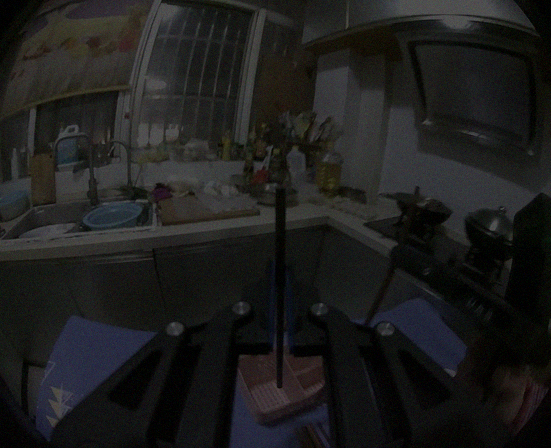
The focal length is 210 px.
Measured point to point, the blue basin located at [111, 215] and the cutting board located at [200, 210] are 36.8 centimeters apart.
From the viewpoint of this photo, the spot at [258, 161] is 126.4 centimeters away.
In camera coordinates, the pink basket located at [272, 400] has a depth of 27.7 centimeters.
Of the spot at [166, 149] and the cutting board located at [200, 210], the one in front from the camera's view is the cutting board located at [200, 210].
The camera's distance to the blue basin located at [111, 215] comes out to 62.6 centimeters.
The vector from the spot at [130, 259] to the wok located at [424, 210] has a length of 107.7 centimeters.
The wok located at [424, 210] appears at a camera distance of 71.3 centimeters.
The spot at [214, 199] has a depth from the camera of 82.3 centimeters.
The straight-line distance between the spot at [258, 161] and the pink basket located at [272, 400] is 120.2 centimeters.
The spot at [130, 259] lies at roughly 54.0 centimeters from the camera.
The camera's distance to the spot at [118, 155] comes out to 85.8 centimeters.
